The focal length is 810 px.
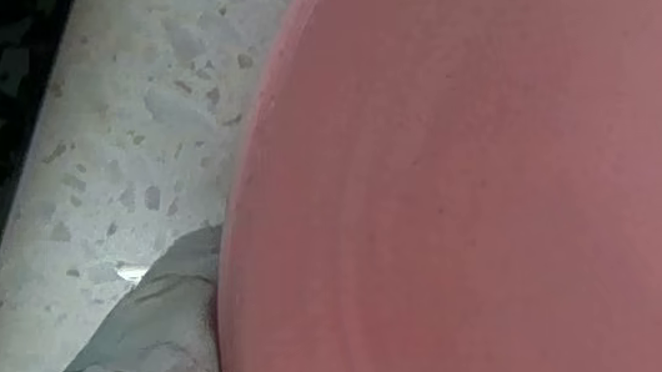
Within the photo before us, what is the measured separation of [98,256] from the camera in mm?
136

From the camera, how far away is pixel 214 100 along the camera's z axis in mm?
132

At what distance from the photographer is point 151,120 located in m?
0.13

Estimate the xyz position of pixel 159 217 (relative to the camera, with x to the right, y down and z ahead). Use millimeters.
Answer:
(-26, 5, 136)

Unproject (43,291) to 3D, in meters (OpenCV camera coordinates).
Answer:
(-0.043, 0.017, 0.135)

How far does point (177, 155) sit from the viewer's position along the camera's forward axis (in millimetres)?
134

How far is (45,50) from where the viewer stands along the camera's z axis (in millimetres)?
124

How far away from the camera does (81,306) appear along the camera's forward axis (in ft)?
0.45

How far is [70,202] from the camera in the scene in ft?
0.43

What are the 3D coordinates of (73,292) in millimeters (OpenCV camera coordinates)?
(-39, 17, 136)

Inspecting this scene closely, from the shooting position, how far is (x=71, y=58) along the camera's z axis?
0.12 m

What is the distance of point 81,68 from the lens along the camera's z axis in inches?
4.97
